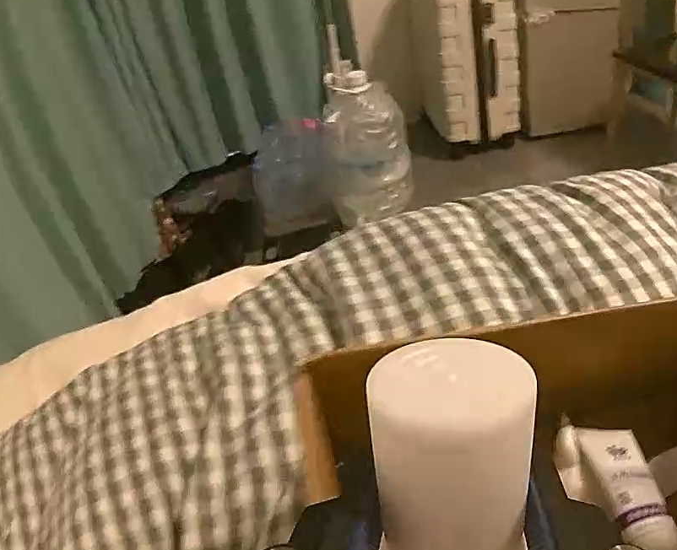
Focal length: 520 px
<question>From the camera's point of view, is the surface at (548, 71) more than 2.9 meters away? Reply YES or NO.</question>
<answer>NO.</answer>
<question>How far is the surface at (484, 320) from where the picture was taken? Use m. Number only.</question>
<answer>0.33</answer>
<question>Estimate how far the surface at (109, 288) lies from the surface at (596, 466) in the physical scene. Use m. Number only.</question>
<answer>1.45</answer>
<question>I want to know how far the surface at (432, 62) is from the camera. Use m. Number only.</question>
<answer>1.75</answer>
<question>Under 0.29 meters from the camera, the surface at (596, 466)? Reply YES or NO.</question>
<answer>YES.</answer>
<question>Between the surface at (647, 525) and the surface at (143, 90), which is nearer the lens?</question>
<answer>surface at (647, 525)</answer>
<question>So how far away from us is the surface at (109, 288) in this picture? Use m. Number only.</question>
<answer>1.42</answer>
